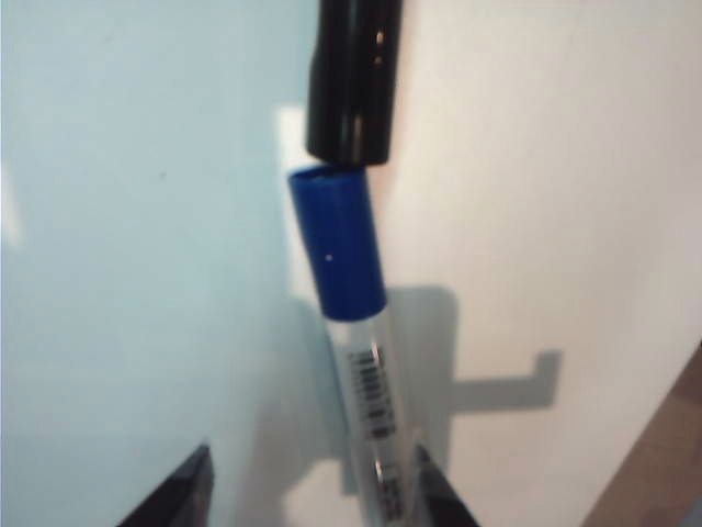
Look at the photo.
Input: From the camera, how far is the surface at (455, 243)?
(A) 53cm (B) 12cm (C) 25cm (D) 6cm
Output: (B) 12cm
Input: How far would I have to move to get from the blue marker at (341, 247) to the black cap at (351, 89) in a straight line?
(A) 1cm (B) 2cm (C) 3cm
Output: (C) 3cm
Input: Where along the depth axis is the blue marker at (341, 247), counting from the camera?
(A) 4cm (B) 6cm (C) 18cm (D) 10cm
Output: (D) 10cm
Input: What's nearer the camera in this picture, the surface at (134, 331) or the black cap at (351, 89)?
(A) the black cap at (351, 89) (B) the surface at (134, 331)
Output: (A) the black cap at (351, 89)
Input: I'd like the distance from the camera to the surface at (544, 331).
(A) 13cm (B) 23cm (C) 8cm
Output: (A) 13cm
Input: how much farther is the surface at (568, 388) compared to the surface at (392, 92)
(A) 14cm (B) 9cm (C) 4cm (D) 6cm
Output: (C) 4cm
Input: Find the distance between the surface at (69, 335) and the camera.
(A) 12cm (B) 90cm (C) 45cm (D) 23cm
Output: (A) 12cm
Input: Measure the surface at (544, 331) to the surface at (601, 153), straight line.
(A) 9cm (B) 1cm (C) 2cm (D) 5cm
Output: (D) 5cm
